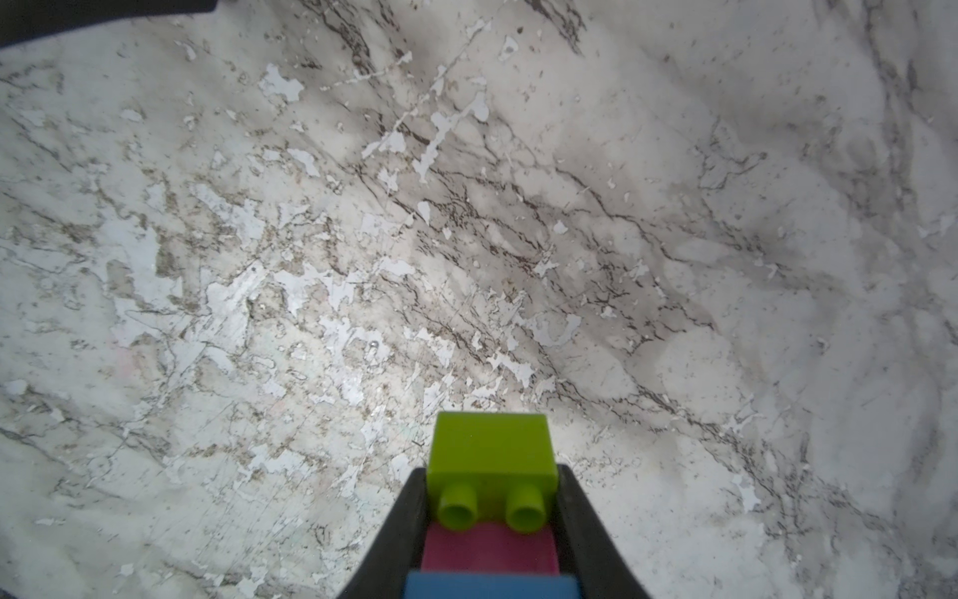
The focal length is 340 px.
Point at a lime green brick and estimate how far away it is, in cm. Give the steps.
Location: (490, 472)
Endpoints: (427, 470), (557, 474)
Size in pixels = sqrt((557 - 427)^2 + (474 - 470)^2) = 130 px
True size ≈ 3.1 cm
Depth = focal length * true size / size in pixels = 340 * 3.1 / 130 = 8.1 cm
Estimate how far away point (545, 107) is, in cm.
15.1
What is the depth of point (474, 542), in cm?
8.0
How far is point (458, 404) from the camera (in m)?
0.178
